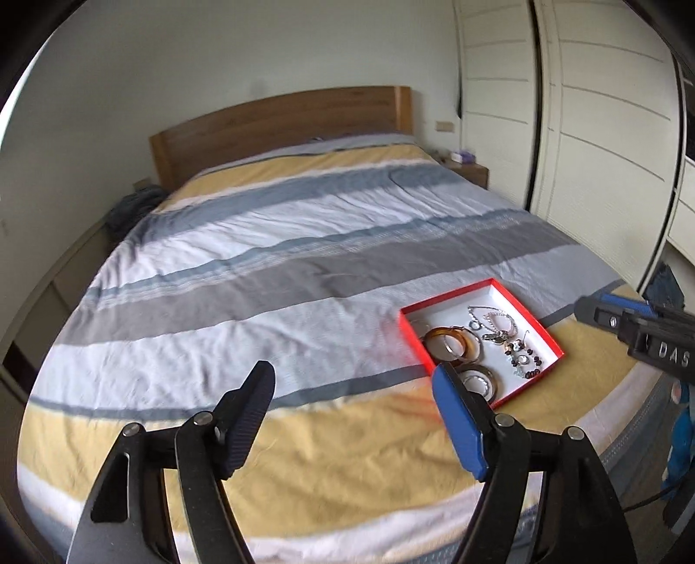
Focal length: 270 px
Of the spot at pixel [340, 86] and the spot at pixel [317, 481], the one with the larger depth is the spot at pixel [340, 86].
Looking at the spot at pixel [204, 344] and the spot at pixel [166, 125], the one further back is the spot at pixel [166, 125].
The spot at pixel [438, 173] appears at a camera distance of 116.5 cm.
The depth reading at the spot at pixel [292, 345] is 41.8 cm.
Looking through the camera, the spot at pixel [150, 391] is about 34.3 cm away.
